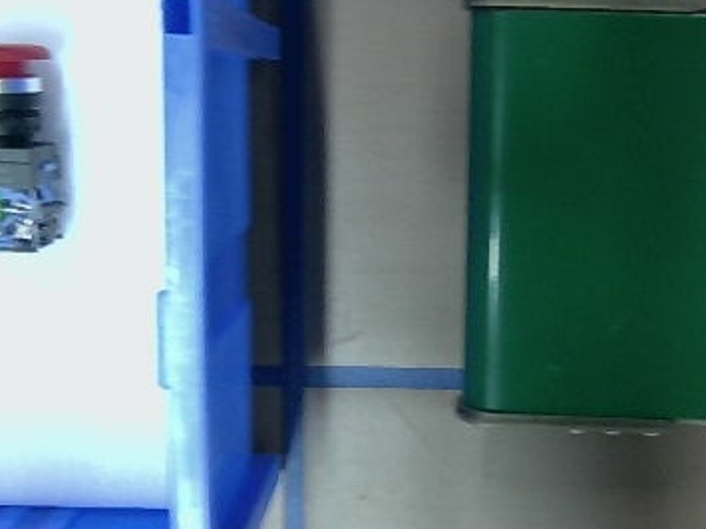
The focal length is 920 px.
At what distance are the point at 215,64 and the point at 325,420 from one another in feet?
0.58

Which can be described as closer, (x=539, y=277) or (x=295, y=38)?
(x=539, y=277)

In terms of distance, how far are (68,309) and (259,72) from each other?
5.03 inches

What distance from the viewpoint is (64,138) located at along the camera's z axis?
0.38m

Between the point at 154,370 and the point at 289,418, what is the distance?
6.8 centimetres

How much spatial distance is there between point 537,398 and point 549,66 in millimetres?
123

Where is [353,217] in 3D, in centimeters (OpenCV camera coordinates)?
(0.0, -2.1, 40.9)

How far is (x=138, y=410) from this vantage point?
15.79 inches

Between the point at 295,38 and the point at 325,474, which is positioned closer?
the point at 295,38

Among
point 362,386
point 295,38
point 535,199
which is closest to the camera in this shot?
point 535,199

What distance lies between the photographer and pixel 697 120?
1.063ft

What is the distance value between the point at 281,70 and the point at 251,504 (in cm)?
18.2

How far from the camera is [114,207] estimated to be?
386mm

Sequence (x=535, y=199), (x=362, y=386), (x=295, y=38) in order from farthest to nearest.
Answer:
(x=362, y=386)
(x=295, y=38)
(x=535, y=199)

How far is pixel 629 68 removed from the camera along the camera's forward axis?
1.057ft

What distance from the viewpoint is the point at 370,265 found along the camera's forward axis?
41.3cm

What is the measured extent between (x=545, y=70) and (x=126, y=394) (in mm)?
219

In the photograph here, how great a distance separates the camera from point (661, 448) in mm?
419

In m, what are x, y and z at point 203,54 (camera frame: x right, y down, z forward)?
(-0.043, -0.060, 0.268)

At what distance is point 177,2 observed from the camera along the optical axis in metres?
0.26

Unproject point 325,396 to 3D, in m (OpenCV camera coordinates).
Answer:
(-0.012, 0.060, 0.427)

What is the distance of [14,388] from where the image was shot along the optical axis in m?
0.41

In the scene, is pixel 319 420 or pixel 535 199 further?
pixel 319 420
